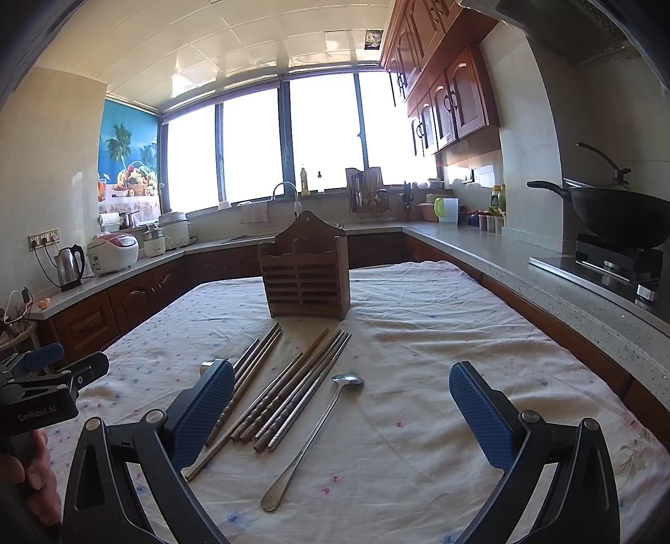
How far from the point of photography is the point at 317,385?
267mm

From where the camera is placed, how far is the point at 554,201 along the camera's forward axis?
1.776ft

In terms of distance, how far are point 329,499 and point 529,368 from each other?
257 mm

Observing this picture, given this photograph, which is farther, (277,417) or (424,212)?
(424,212)

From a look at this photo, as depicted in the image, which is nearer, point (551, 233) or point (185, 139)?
point (551, 233)

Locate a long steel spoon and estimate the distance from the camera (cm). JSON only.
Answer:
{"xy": [314, 435], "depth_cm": 19.9}

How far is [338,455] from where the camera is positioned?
6.94 inches

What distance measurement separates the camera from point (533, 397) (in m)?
0.19

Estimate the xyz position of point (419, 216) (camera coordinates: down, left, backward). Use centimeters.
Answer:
(-52.4, -58.9, -180.1)

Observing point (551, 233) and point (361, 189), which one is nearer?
point (551, 233)

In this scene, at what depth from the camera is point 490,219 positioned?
1.00 meters

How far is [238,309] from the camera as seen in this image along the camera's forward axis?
1.697ft

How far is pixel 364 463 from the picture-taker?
16.5cm

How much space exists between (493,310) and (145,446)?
0.47 metres

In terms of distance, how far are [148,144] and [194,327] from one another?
2.48 m

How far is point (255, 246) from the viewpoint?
4.894 ft

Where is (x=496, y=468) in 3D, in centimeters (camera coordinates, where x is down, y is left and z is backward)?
(13.7, -11.8, -13.1)

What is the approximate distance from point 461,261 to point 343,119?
1.88 metres
